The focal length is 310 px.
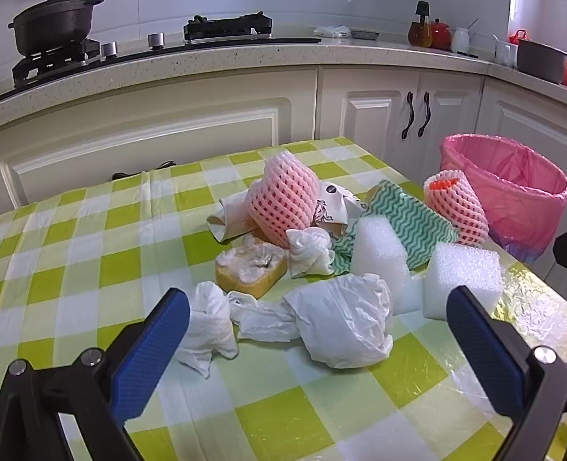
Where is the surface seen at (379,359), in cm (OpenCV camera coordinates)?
(7.1, 10.1, 21.8)

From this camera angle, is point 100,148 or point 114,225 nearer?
point 114,225

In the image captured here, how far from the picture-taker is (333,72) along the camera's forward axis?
0.582 metres

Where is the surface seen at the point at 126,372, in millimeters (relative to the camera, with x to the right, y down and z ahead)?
(-45, 40, 73)

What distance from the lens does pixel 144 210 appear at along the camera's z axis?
431 mm

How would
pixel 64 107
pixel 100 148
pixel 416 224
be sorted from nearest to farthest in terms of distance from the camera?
pixel 416 224 < pixel 64 107 < pixel 100 148

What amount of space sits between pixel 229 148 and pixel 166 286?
359 mm

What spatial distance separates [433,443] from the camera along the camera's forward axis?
0.176 meters

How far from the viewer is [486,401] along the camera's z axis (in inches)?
7.60

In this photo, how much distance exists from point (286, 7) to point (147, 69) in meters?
0.788

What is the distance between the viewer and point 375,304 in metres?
0.215

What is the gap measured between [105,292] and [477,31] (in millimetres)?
1375

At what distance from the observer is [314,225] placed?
0.356 metres

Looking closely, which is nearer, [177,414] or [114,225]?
[177,414]

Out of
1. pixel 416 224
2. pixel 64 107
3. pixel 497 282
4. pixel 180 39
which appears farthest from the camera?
pixel 180 39

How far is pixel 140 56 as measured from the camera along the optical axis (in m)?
0.446

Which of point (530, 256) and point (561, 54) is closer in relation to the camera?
point (530, 256)

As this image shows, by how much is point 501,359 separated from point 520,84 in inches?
36.22

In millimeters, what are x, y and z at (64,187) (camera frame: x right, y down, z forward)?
(-435, -72, 497)

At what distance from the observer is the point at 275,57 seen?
0.496 m

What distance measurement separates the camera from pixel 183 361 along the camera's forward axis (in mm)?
235

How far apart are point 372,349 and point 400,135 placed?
68.5 centimetres

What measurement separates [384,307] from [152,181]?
0.436m
